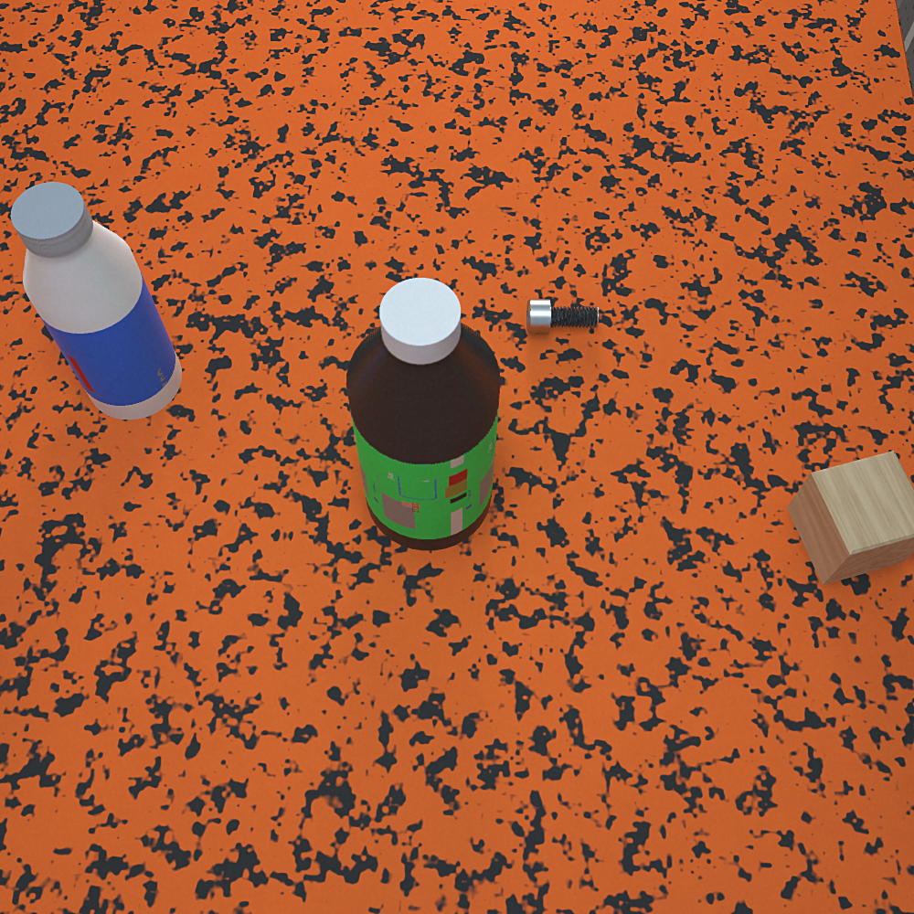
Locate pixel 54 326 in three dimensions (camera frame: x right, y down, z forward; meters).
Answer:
(-0.182, -0.059, 0.482)

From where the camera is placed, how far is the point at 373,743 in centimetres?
48.1

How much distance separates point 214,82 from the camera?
66.1 centimetres

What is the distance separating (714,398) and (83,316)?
31.5 cm

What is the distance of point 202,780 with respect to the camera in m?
0.474

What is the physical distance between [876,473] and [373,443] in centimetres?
23.6

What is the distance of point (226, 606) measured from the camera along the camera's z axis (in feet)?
1.673

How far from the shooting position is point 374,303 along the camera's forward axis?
588 mm

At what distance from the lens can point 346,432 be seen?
0.552 m

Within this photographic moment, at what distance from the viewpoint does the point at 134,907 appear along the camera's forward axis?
0.451m

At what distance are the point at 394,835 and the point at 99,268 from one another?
278 mm

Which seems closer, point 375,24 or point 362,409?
point 362,409

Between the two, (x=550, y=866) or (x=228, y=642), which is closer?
(x=550, y=866)

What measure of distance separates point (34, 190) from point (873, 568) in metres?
0.418

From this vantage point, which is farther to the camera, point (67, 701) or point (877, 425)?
point (877, 425)

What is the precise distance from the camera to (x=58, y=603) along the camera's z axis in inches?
20.09

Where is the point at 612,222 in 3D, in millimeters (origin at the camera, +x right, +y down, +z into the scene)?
(90, -135, 614)
